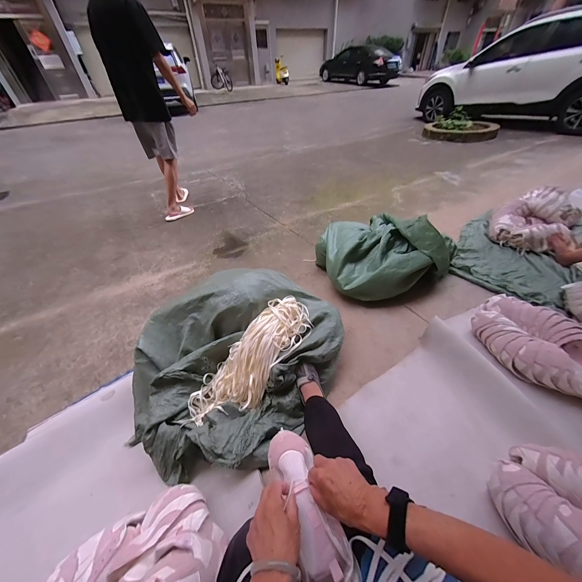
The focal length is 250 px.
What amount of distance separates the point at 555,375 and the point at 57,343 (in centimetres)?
211.0

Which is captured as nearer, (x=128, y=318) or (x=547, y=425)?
(x=547, y=425)

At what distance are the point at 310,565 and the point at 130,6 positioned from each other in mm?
2904

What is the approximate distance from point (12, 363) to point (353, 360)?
1.539 metres

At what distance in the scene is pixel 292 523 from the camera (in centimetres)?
36.7

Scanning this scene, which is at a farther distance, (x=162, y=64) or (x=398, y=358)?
(x=162, y=64)

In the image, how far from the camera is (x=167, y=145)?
212.0 cm

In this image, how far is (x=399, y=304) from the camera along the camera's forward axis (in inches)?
50.52

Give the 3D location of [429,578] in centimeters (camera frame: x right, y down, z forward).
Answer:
(20.0, 41.6, 35.9)

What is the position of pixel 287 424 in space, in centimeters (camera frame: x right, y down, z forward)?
(-1.4, 45.7, 84.9)

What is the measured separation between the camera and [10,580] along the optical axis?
2.142 ft

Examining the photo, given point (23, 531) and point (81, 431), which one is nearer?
point (23, 531)

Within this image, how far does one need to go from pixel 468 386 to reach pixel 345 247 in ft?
2.582

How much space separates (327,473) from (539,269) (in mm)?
1853

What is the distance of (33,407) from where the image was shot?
100.3cm

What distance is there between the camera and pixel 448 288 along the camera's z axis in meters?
1.361

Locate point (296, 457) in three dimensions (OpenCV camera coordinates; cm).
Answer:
(0.9, 31.7, 47.1)

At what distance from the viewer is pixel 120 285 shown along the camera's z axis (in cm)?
157.0

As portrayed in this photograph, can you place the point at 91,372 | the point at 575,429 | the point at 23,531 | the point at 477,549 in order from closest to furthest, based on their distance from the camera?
the point at 477,549
the point at 23,531
the point at 575,429
the point at 91,372

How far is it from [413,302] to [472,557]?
1123 mm

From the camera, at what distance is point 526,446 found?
0.718 meters

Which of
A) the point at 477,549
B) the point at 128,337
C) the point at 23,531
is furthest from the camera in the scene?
the point at 128,337

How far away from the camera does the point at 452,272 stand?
4.938ft
